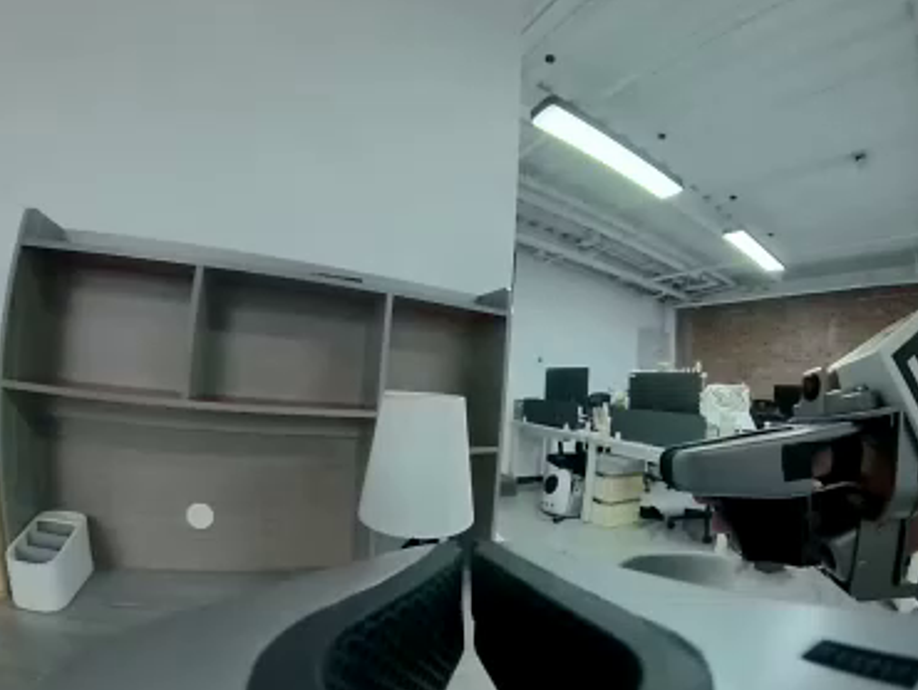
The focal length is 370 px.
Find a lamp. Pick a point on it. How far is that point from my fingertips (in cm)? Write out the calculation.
Where the fingertips would meet: at (484, 538), depth ≈ 11.0 cm
Lamp: at (418, 467), depth ≈ 45.4 cm
Forward = object depth - fingertip depth = 45.4 - 11.0 = 34.4 cm
Right of the fingertips ≈ -5.9 cm
Down from the fingertips ≈ 7.3 cm
Distance = √(forward² + right² + down²) = √(34.4² + (-5.9)² + 7.3²) = 35.7 cm
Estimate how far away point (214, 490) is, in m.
0.604
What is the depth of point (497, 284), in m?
0.938
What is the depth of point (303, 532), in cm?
68.1
